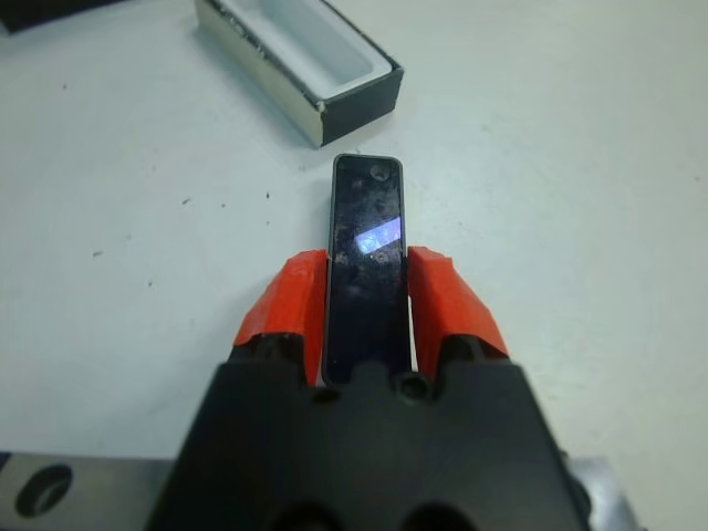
What's the depth to the point at 51,170? Report lengths in meters.
0.127 m.

Give the depth of the point at 227,225 relative to the camera. Report lengths in meters.
0.128 m.

How much farther away does the point at 371,290 sit than the point at 237,371? Report lengths in meters.
0.053 m.

the depth at the point at 294,195? Report lengths in meters.
0.138 m.

does the camera sit more than 0.2 m from the point at 133,271
Return a boolean.
False

Please verify whether the lens is less than 0.21 m from the point at 659,422. Return a boolean.
True

Estimate the real-world distance between the point at 227,225 and the point at 133,271. Report lengths in meters.
0.036 m.

